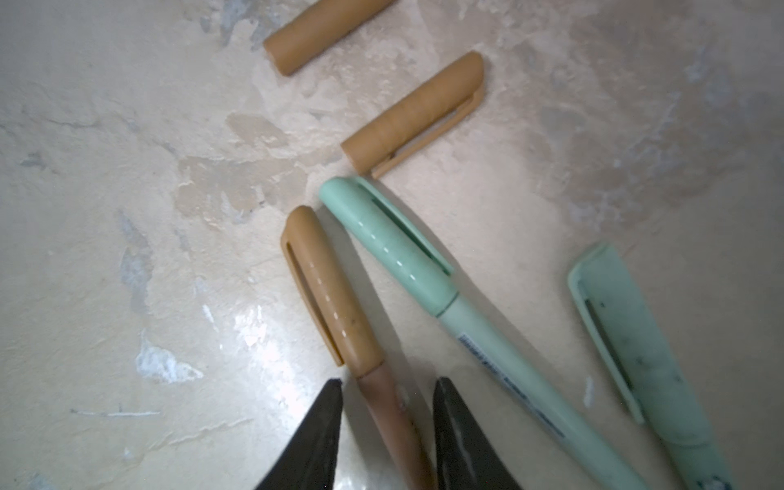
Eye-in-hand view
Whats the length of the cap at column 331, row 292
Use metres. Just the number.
0.06
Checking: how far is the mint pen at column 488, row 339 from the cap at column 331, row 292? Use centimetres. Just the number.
5
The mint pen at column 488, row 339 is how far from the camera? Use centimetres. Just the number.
9
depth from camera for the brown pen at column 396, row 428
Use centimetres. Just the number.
9
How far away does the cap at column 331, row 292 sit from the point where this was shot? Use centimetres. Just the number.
9
